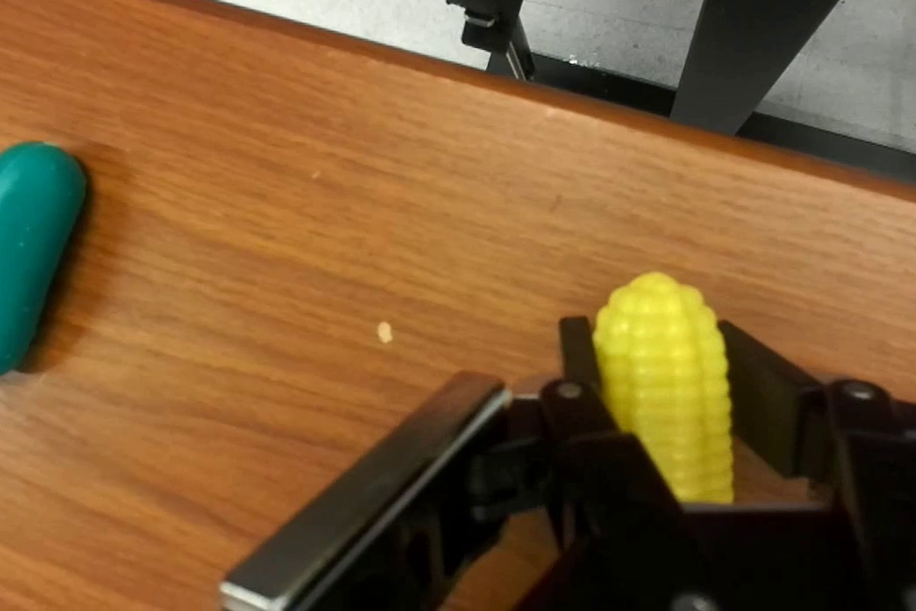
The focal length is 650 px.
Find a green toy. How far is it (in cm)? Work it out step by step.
Location: (17, 255)
Opposite edges: (31, 141), (31, 347)
Size in pixels = 347 − 141 = 206 px
Physical size ≈ 6.2 cm
Depth = focal length × physical size / size in pixels = 650 × 6.2 / 206 = 19.6 cm
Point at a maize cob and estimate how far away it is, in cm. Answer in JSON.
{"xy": [670, 389], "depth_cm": 14.4}
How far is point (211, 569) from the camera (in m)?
0.200
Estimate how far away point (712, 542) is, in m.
0.088
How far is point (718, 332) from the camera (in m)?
0.155
